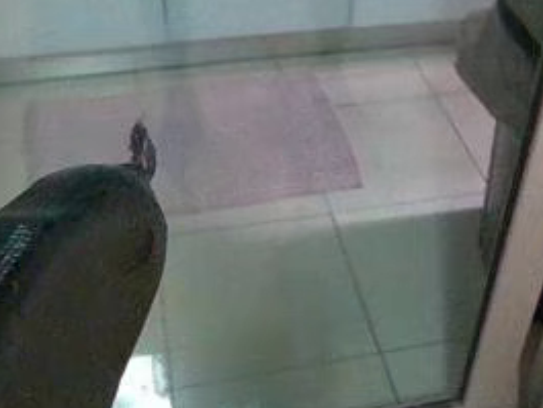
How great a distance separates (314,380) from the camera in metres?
0.972

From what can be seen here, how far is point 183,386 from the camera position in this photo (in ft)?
3.071

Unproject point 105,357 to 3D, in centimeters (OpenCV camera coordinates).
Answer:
(-1.6, 1.5, 8.7)

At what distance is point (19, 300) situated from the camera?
0.235 ft

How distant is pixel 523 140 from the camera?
740 millimetres

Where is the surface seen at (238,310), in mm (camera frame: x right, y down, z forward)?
(-31, 111, 887)

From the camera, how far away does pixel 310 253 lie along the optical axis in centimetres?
86.1

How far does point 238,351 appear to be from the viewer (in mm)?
918

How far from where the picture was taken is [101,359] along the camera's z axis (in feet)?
0.283

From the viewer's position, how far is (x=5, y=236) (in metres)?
0.078

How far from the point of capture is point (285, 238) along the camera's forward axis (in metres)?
0.858
